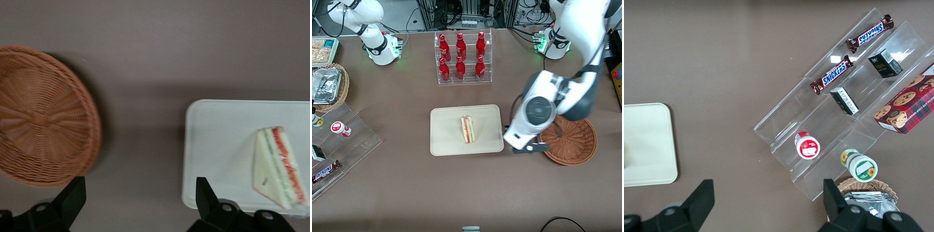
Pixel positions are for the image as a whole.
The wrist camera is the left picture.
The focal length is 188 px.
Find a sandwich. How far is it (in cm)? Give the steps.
Pixel: (280, 166)
Edges: (259, 129), (286, 209)
Size in the image = √((286 - 259)² + (209 - 129)²) = 84 px
Actual size ≈ 14.7 cm
Distance = focal length · actual size / size in the image = 188 · 14.7 / 84 = 32.9 cm
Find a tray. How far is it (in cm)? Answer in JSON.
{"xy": [218, 145], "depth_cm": 40.1}
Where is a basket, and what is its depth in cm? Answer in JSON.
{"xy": [44, 116], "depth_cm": 39.9}
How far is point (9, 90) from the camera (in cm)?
38.9
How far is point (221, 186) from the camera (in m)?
0.431
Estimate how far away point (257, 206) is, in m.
0.439
